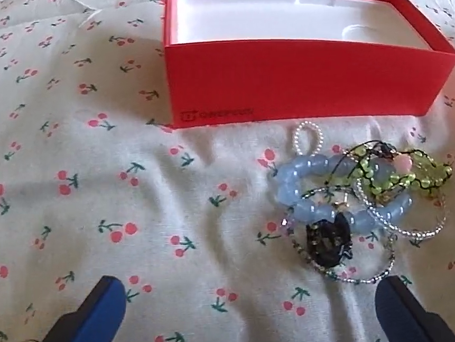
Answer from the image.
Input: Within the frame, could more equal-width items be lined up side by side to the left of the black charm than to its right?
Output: Yes
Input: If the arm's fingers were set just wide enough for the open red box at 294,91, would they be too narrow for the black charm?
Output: No
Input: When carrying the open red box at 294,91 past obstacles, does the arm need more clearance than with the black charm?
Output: Yes
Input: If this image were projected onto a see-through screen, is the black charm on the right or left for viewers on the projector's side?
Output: Right
